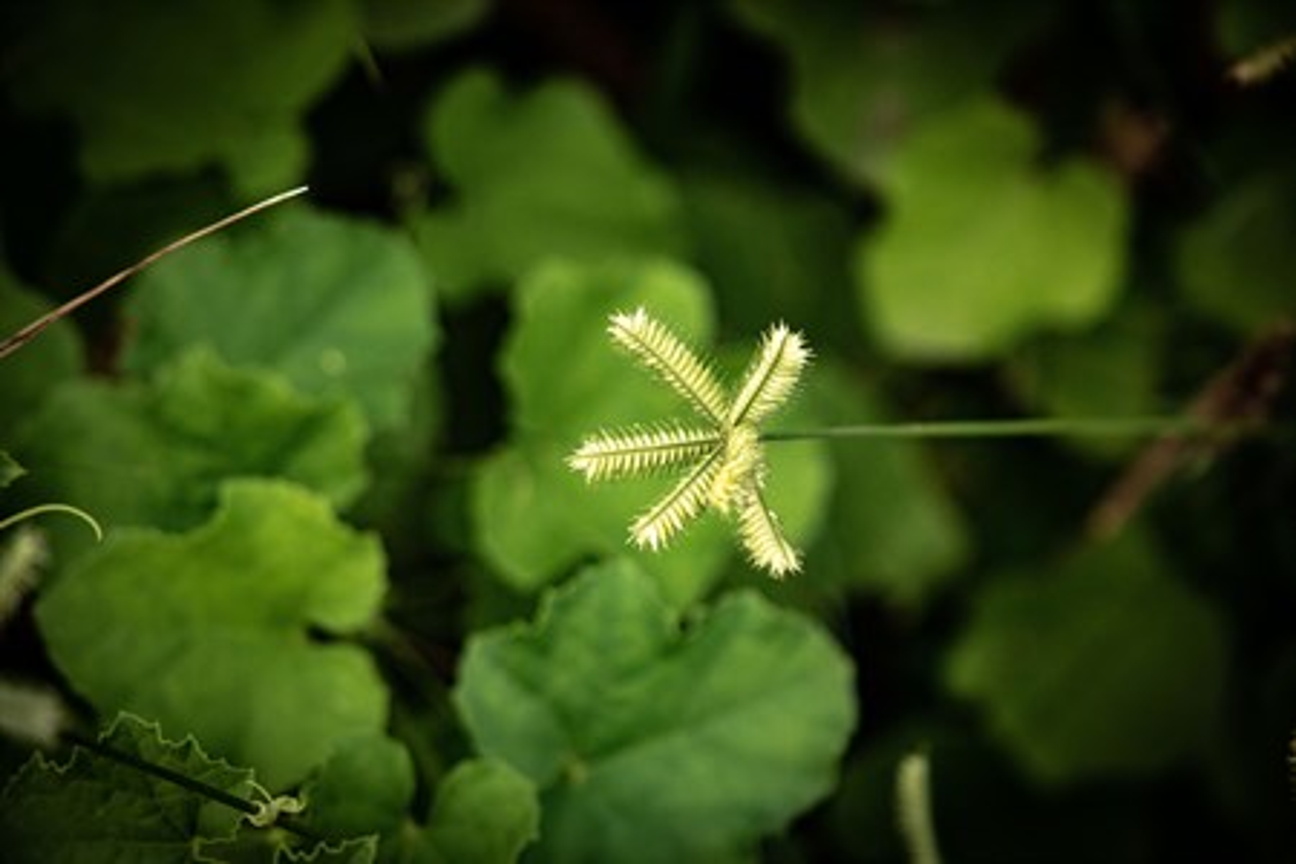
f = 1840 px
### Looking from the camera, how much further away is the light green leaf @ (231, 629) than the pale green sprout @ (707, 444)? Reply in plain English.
My estimate is 61 mm.

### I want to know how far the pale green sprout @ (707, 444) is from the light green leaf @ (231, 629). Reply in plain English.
roughly 105 mm

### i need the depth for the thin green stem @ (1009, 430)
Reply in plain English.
Approximately 305 mm.

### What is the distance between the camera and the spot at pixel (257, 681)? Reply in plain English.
Its depth is about 311 mm.

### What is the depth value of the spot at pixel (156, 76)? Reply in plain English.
That's 384 mm.

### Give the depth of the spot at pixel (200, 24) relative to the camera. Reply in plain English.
Close to 385 mm.

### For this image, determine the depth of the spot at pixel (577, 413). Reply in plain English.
It's about 372 mm away.

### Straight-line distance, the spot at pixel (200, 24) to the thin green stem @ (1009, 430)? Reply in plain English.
Straight line: 193 mm.

